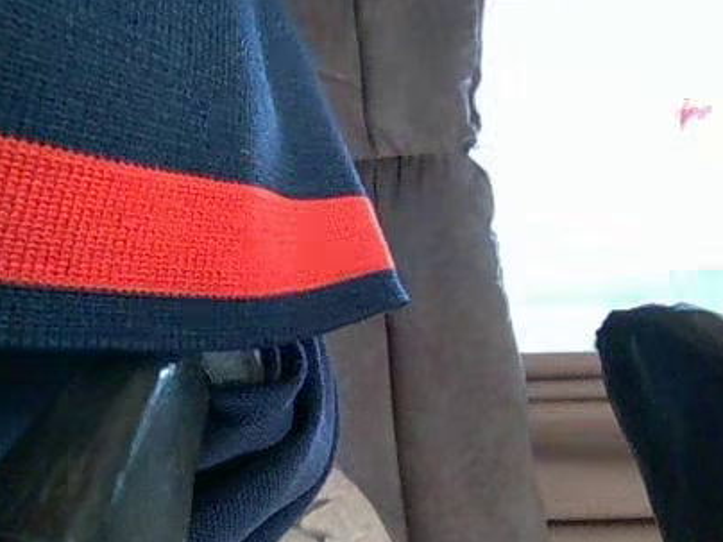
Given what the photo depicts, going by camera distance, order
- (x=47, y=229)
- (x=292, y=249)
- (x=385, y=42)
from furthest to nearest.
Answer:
(x=385, y=42) > (x=292, y=249) > (x=47, y=229)

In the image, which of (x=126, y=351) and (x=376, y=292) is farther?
(x=376, y=292)

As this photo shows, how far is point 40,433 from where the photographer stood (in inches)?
2.53

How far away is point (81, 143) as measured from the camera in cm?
7.1

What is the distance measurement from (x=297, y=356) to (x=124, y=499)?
0.049 m

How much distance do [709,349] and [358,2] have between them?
926mm

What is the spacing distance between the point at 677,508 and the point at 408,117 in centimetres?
92.2

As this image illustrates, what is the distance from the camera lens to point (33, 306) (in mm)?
67

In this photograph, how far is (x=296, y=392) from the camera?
0.113m

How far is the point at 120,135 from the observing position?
0.246 ft

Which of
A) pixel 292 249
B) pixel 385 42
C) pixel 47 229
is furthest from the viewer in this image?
pixel 385 42

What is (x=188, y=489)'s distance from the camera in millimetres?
85

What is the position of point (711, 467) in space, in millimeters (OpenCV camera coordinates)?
(38, 21, 81)

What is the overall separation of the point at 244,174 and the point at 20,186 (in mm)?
32

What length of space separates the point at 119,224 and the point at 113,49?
19 millimetres

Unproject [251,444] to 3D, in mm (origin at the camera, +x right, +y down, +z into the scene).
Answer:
(-17, 27, 110)

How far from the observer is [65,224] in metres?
0.069

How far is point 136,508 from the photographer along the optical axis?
6.7cm

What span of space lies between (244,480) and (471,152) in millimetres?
942

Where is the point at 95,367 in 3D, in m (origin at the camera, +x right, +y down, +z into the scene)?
(-0.028, 0.010, 0.072)

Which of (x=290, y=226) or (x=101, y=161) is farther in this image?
(x=290, y=226)

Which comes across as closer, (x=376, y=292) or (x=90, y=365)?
(x=90, y=365)

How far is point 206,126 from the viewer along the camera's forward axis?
0.087m
